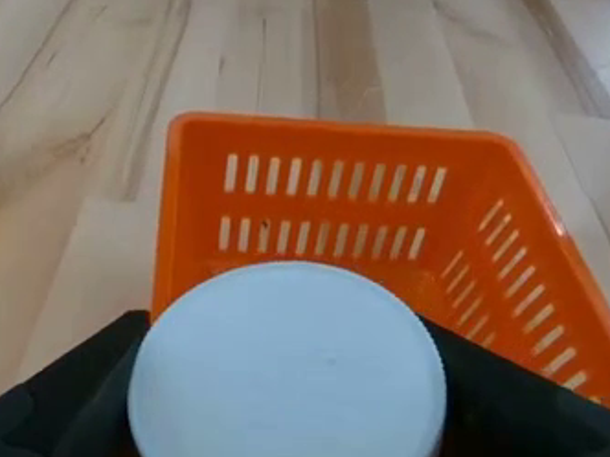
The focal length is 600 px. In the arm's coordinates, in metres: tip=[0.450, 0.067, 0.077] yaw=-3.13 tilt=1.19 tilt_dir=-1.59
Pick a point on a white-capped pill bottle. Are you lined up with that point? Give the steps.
White-capped pill bottle: pixel (287, 404)
Going straight down, the gripper lands at: (277, 339)
Offset right in the image ≈ -0.002 m
Offset up in the image ≈ -0.024 m
Image right, in the arm's axes = (cos(yaw), sin(yaw)) = (cos(-3.13), sin(-3.13)) = (-1.000, -0.012)
Image up, in the arm's axes = (-sin(yaw), cos(yaw)) = (0.012, -1.000)
Move = offset right * image right + offset up * image up = -0.002 * (-1.000, -0.012) + (-0.024) * (0.012, -1.000) = (0.002, 0.024) m
Target = tip + move = (0.450, 0.067) + (0.002, 0.024) = (0.452, 0.091) m
Distance to move = sqrt(0.002^2 + 0.024^2) = 0.024 m
Lined up (within 0.02 m)? 0.024 >= 0.02, so no
